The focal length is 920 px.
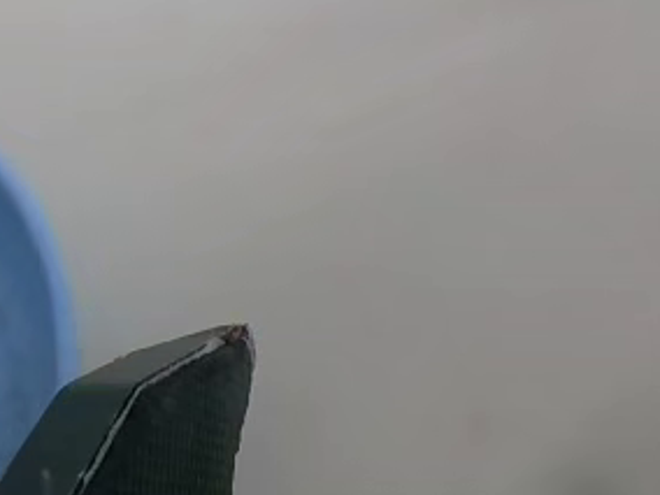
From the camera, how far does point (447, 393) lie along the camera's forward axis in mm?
141

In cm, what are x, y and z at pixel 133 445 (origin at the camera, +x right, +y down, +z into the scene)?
(-1.5, 1.6, 7.5)

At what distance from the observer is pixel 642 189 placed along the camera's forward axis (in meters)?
0.164

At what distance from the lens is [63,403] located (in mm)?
78

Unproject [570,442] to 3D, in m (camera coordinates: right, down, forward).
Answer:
(0.036, 0.029, 0.132)

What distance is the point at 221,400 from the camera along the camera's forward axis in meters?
0.096

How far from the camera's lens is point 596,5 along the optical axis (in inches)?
7.93

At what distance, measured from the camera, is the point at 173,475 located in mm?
81

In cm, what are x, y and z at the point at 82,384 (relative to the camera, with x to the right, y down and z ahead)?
(-2.0, 1.2, 8.1)

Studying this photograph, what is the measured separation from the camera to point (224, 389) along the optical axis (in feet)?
0.317

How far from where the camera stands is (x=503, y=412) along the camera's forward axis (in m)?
0.138

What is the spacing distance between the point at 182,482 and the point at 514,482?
0.204 feet

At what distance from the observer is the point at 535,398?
5.44 inches
